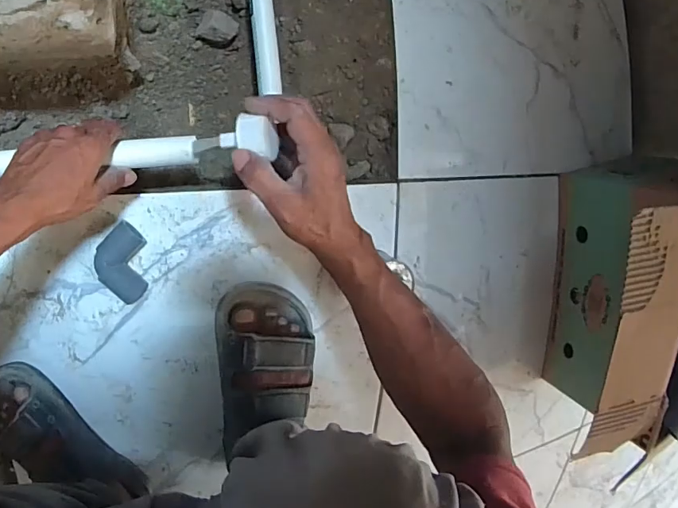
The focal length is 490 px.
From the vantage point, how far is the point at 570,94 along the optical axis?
674 mm

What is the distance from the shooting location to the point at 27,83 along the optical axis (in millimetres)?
429

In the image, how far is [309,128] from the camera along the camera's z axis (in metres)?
0.356

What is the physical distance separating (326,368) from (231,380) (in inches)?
5.65

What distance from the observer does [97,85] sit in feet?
1.505

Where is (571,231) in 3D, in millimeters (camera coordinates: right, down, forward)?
(364, -21, 692)

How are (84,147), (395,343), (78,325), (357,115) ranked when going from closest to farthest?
(84,147), (395,343), (78,325), (357,115)

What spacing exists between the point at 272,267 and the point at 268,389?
139mm

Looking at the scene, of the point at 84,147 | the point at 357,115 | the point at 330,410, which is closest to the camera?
the point at 84,147

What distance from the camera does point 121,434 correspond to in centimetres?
55.2

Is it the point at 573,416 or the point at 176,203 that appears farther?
the point at 573,416

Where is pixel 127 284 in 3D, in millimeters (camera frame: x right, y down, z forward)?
(-220, 36, 481)

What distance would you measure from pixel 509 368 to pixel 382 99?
482 millimetres

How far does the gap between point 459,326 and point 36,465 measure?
0.585 meters

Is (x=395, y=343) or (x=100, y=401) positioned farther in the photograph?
(x=100, y=401)

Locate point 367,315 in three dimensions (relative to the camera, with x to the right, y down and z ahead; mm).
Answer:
(25, 51, 408)

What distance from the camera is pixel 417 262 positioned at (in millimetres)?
630

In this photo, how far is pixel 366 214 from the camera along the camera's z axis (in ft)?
1.942

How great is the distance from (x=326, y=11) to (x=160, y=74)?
8.45 inches

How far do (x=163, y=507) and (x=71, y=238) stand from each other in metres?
0.304

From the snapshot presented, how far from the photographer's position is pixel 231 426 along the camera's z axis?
545 millimetres

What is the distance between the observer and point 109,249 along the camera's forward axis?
46.2 cm
